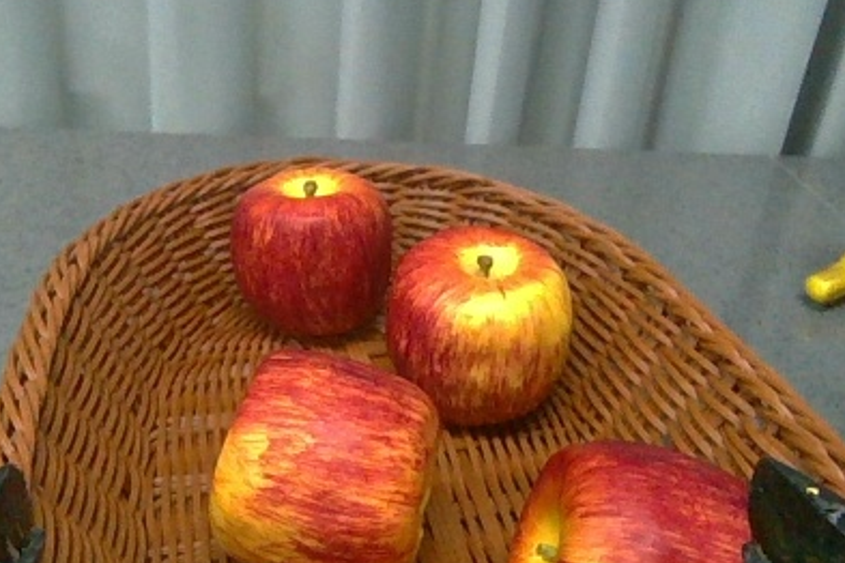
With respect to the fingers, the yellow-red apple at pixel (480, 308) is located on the right.
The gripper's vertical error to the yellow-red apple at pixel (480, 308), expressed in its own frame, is 8.4 cm down.
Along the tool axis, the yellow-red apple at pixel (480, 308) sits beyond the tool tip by 17.9 cm.
